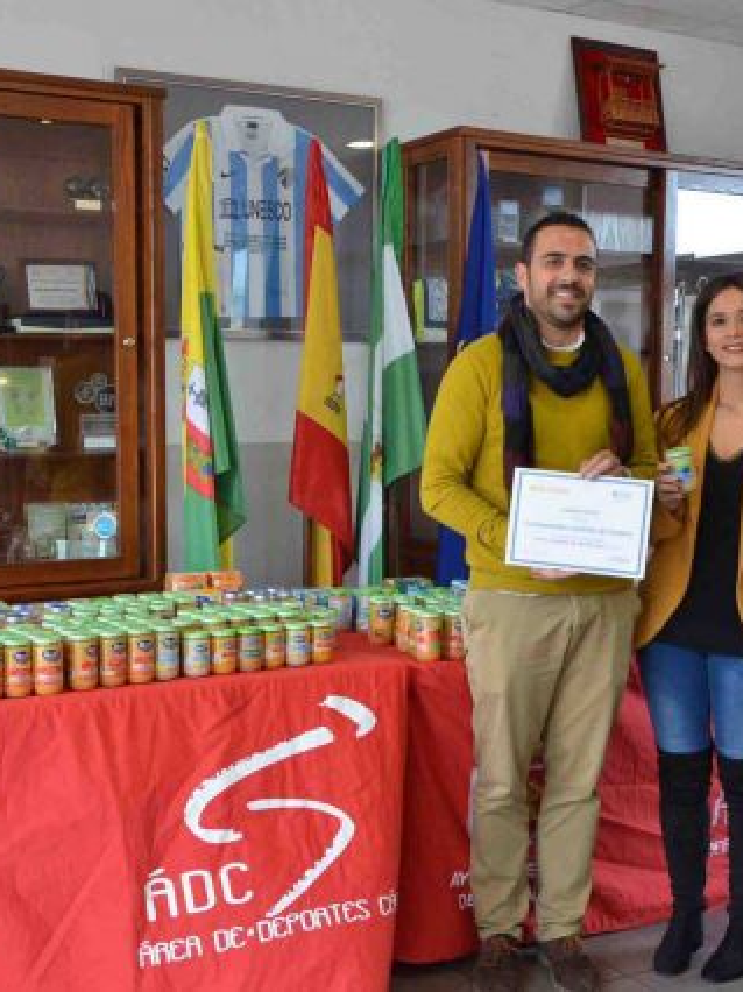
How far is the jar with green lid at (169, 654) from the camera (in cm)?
260.5
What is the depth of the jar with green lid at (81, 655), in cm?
252.9
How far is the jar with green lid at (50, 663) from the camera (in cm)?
248.0
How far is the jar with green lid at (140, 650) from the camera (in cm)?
258.8
